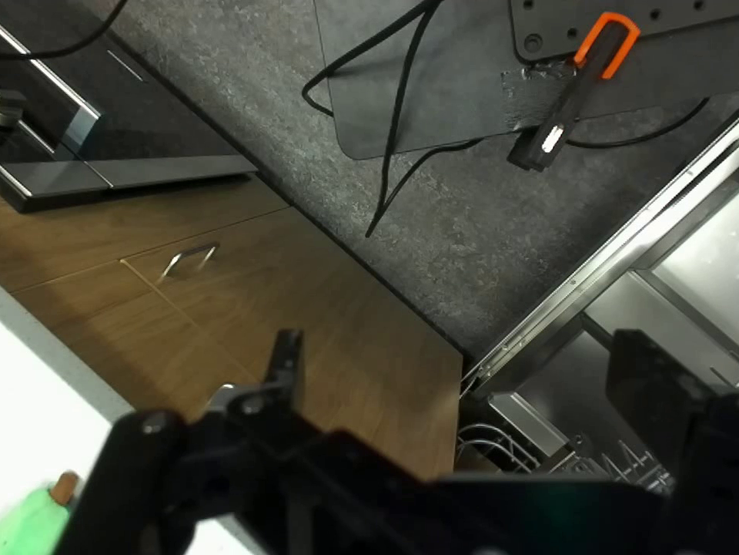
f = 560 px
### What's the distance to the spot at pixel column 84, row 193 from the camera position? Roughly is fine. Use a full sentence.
The spot at pixel column 84, row 193 has a depth from the camera of 641 mm.

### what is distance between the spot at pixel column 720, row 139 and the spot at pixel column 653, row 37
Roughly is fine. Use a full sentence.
From the spot at pixel column 720, row 139 to the spot at pixel column 653, row 37 it is 589 mm.

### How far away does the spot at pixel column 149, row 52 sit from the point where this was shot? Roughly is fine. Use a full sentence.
From the lens, the spot at pixel column 149, row 52 is about 1275 mm away.

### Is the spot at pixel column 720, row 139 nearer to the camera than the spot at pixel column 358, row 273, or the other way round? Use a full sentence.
Between the spot at pixel column 720, row 139 and the spot at pixel column 358, row 273, the nearer to the camera turns out to be the spot at pixel column 720, row 139.

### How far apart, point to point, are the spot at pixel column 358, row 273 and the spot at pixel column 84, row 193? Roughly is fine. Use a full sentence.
Measured in 3D, the distance from the spot at pixel column 358, row 273 to the spot at pixel column 84, row 193 is 597 mm.

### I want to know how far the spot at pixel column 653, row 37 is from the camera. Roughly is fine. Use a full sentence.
The distance between the lens and the spot at pixel column 653, row 37 is 397 mm.

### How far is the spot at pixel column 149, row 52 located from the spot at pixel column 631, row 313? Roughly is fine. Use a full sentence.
Measured in 3D, the distance from the spot at pixel column 149, row 52 to the spot at pixel column 631, row 313 is 1145 mm.

